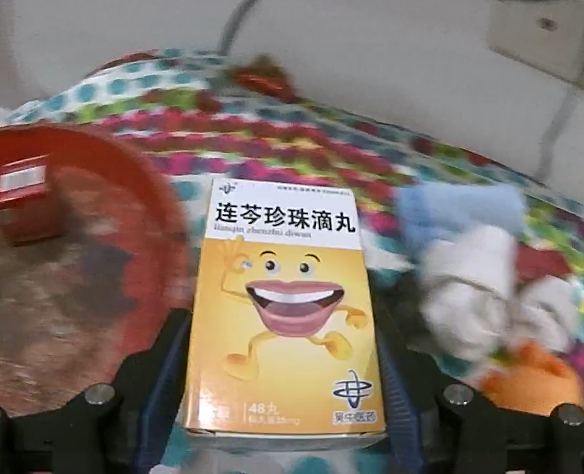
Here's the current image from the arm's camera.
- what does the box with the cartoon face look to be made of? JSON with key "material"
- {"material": "cardboard"}
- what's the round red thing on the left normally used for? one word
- holding
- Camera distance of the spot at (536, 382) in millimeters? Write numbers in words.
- one hundred sixty-four millimetres
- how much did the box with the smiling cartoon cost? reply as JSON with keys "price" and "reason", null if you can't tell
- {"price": null, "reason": "can't tell from the photo, no price is visible"}
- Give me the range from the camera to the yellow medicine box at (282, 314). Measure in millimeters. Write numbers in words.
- one hundred twelve millimetres
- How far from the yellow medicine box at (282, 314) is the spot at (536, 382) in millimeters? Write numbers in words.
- one hundred forty-five millimetres
